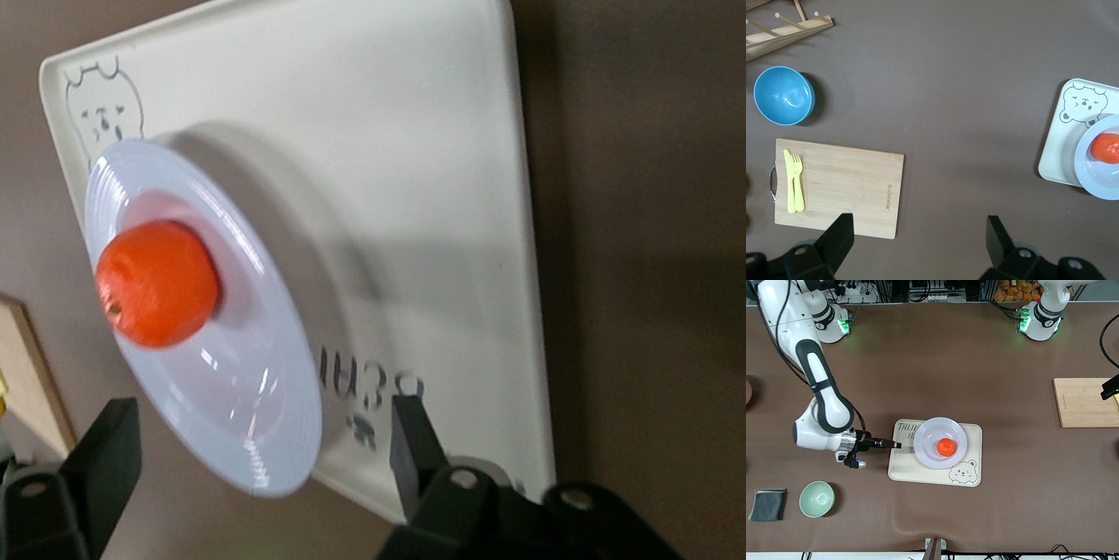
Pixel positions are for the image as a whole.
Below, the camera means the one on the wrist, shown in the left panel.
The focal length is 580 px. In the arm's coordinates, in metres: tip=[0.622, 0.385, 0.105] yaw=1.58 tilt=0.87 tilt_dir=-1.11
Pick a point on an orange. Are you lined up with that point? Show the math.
Orange: pixel (159, 283)
Where the gripper would land if lowered straight down: (457, 280)
Gap right in the image ≈ -0.157 m
Gap up in the image ≈ -0.055 m
Image right, in the arm's axes = (cos(yaw), sin(yaw)) = (cos(1.58), sin(1.58)) = (-0.009, 1.000)
Image up, in the arm's axes = (-sin(yaw), cos(yaw)) = (-1.000, -0.009)
Move = gap right · image right + gap up · image up = -0.157 · (-0.009, 1.000) + (-0.055) · (-1.000, -0.009) = (0.056, -0.157) m
Goal = tip + move = (0.622, 0.385) + (0.056, -0.157) = (0.678, 0.228) m
Distance to move = √(0.056² + (-0.157)²) = 0.167 m
Lined up (within 0.02 m)? 0.167 ≥ 0.02, so no
